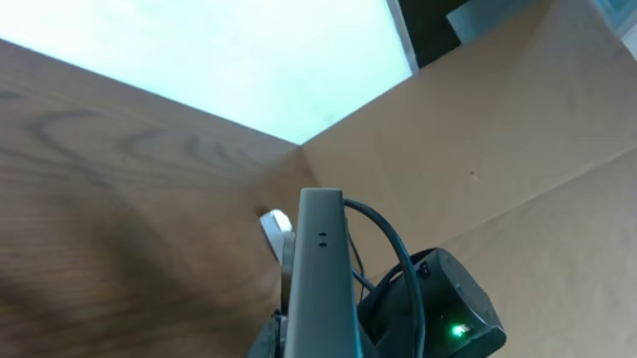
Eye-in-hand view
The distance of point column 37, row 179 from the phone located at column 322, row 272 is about 14 inches.
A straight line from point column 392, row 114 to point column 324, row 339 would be 42 inches long.
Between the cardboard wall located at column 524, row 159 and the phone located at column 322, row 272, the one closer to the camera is the phone.
